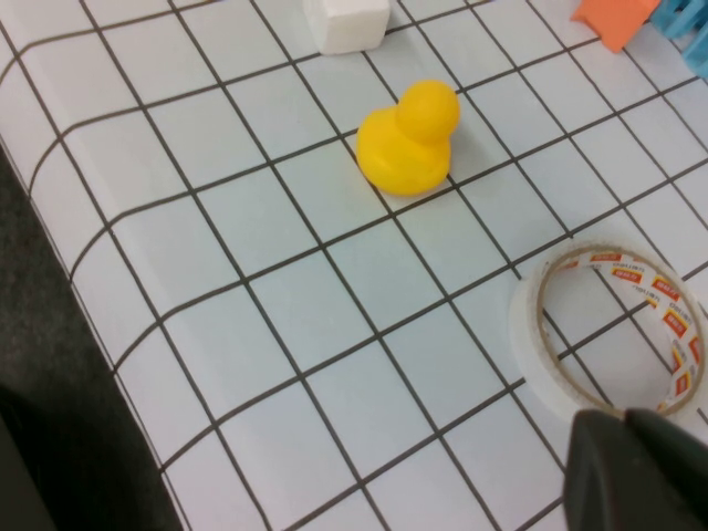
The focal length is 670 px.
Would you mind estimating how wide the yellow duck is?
2 inches
